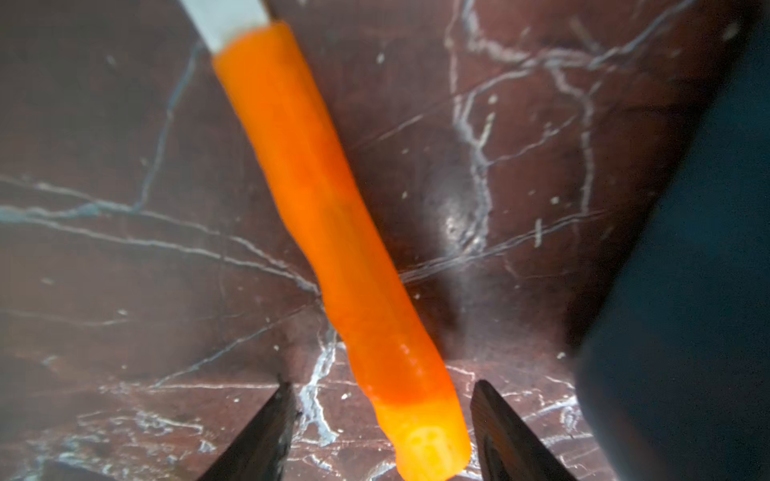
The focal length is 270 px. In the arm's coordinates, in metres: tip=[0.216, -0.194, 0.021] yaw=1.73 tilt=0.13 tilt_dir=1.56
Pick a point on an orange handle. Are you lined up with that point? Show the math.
Orange handle: at (399, 371)
Going straight down, the gripper lands at: (384, 393)
Error right in the image: about 0.003 m
Error up in the image: about 0.023 m
Image right, in the arm's axes = (cos(yaw), sin(yaw)) = (cos(1.73), sin(1.73)) = (-0.159, 0.987)
Image up, in the arm's axes = (-sin(yaw), cos(yaw)) = (-0.987, -0.159)
Move = error right * image right + error up * image up = 0.003 * (-0.159, 0.987) + 0.023 * (-0.987, -0.159) = (-0.023, -0.001) m
New position = tip + move = (0.216, -0.194) + (-0.023, -0.001) = (0.193, -0.195) m
Distance to move = sqrt((-0.023)^2 + (-0.001)^2) = 0.023 m
Lined up (within 0.02 m)? 0.023 >= 0.02, so no
